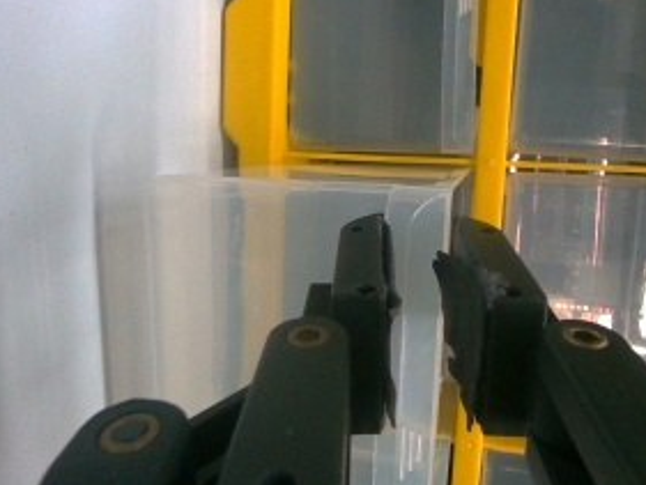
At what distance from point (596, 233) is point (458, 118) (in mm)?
72

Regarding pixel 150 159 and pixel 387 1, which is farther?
pixel 387 1

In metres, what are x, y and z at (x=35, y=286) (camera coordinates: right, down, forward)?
(-0.073, 0.011, 0.134)

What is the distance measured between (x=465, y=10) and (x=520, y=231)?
0.295 ft

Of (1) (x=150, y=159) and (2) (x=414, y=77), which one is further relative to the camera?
(2) (x=414, y=77)

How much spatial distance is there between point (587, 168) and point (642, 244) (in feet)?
0.121

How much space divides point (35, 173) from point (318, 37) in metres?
0.128

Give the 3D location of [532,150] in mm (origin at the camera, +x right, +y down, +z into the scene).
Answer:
(84, -37, 194)

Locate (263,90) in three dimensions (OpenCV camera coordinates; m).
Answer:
(-0.024, -0.063, 0.208)

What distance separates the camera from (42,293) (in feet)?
0.448

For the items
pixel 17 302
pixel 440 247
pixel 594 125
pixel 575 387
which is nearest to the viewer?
pixel 575 387

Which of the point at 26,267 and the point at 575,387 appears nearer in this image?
the point at 575,387

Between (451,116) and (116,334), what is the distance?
0.142 m

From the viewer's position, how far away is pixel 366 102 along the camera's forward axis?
0.209 m

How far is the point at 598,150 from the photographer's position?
18.6 centimetres

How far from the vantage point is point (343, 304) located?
73mm

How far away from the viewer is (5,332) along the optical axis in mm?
127

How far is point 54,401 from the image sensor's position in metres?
0.144

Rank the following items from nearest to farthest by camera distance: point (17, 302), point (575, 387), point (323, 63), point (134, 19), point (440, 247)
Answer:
point (575, 387), point (440, 247), point (17, 302), point (134, 19), point (323, 63)

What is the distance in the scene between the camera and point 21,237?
0.423 ft

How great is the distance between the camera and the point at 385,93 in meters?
0.206

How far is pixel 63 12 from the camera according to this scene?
133mm

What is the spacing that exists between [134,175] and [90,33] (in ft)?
0.143
